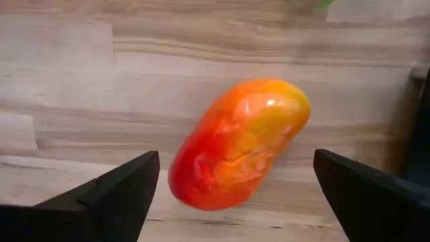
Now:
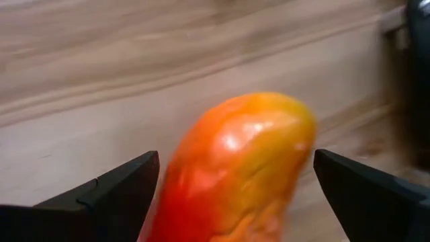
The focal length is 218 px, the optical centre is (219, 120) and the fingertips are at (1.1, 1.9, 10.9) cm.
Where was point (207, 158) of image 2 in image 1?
[230, 114]
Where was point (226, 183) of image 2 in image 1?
[237, 132]
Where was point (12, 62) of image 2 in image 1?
[141, 12]
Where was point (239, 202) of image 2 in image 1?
[243, 145]
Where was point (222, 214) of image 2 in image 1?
[231, 149]
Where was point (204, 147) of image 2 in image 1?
[231, 107]
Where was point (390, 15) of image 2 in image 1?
[425, 66]
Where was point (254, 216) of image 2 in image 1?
[250, 156]
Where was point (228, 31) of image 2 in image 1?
[288, 36]
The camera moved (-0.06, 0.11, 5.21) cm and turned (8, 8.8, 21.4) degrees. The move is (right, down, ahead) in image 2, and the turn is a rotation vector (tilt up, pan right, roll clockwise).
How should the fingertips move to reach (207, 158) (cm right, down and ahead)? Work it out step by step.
Same point in image 1: (230, 114)
Lens distortion: small
With the camera's turn undone = (230, 114) rotated by (-8, -8.8, -21.4) degrees = (200, 147)
Parallax in y = 147 − 158 = -11 px
Pixels from centre = 147 − 120 = 27 px
Depth = (focal length × move down − pixels from centre × move ahead) / parallax = (218 × 0.11 − 27 × 5.21) / (-11) = (23.98 − 140.67) / (-11) = -116.69 / (-11) = 10.6 cm
Right of the camera = (x − centre x) × depth / focal length = (207 − 219) × 10.6 / 218 = -0.6 cm
Down from the camera = (y − centre y) × depth / focal length = (158 − 120) × 10.6 / 218 = 1.8 cm
Offset = (right, down, depth) − fingertips = (-0.6, 1.8, 10.6) − (1.1, 1.9, 10.9) = (-1.7, -0.1, -0.3) cm
Would the fingertips close on that exact spot? yes
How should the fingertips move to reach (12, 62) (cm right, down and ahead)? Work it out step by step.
Same point in image 1: (141, 12)
Lens distortion: small
With the camera's turn undone = (141, 12) rotated by (-8, -8.8, -21.4) degrees = (76, 82)
Parallax in x = 76 − 12 = 64 px
Pixels from centre = 76 − 219 = -143 px
Depth = (focal length × move right − pixels from centre × move ahead) / parallax = (218 × (-0.06) − (-143) × 5.21) / 64 = (-13.08 − (-745.03)) / 64 = 731.95 / 64 = 11.4 cm
Right of the camera = (x − centre x) × depth / focal length = (12 − 219) × 11.4 / 218 = -10.8 cm
Down from the camera = (y − centre y) × depth / focal length = (62 − 120) × 11.4 / 218 = -3.0 cm
Offset = (right, down, depth) − fingertips = (-10.8, -3.0, 11.4) − (1.1, 1.9, 10.9) = (-11.9, -4.9, 0.5) cm
Would the fingertips close on that exact spot? no
